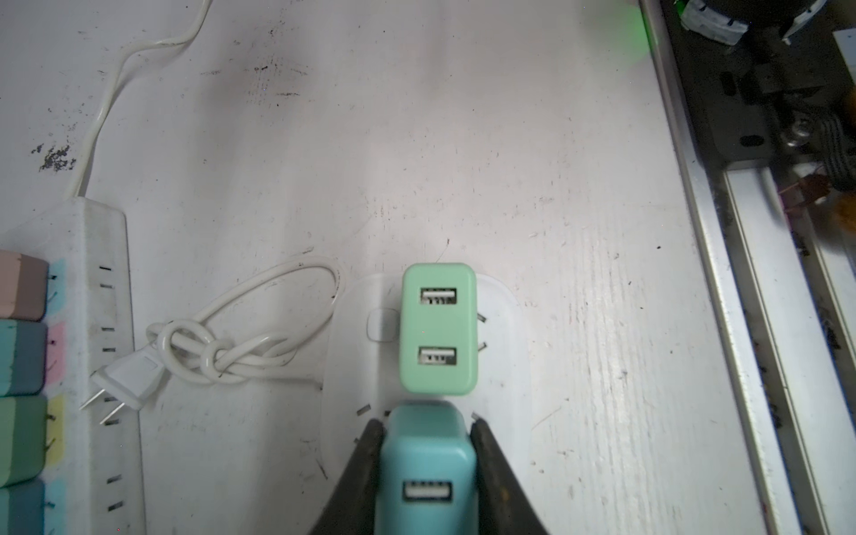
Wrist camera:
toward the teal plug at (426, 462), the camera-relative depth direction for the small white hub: closer
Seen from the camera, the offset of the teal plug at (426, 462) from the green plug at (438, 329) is 4 mm left, 27 mm down and 22 mm back.
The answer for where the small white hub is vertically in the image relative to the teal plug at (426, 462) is up.
